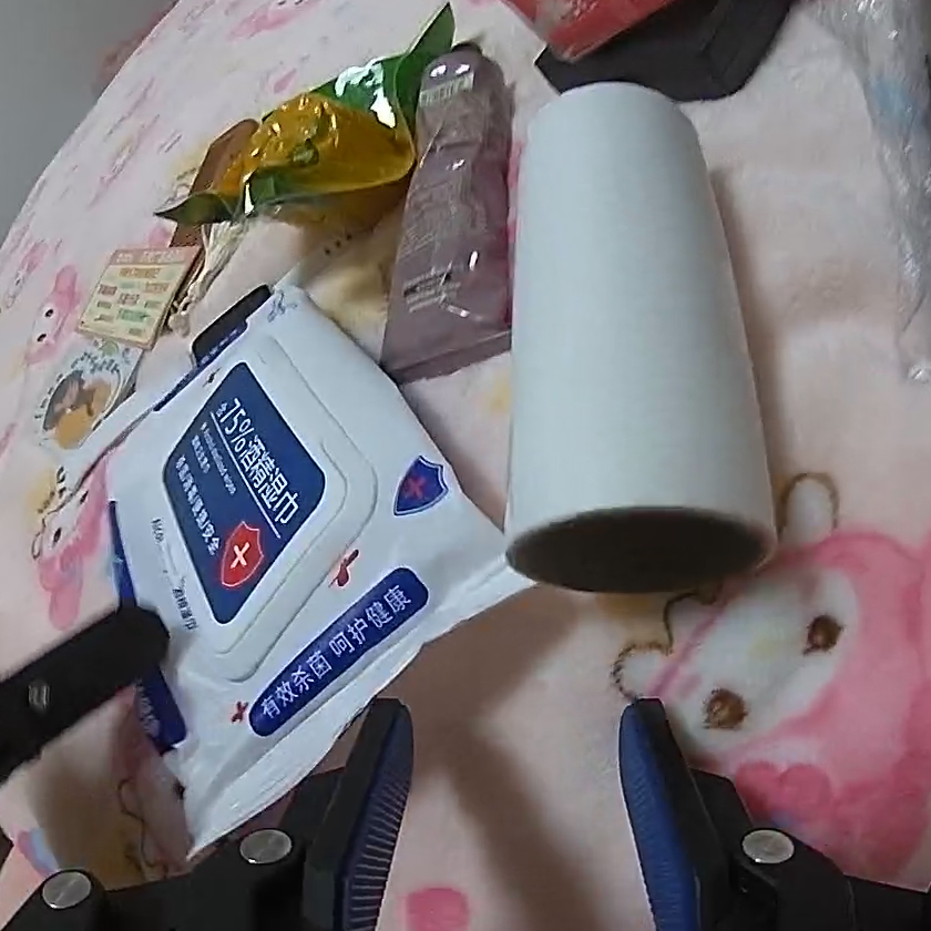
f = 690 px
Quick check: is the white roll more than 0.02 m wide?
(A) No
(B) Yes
B

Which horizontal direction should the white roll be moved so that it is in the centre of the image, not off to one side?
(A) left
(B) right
A

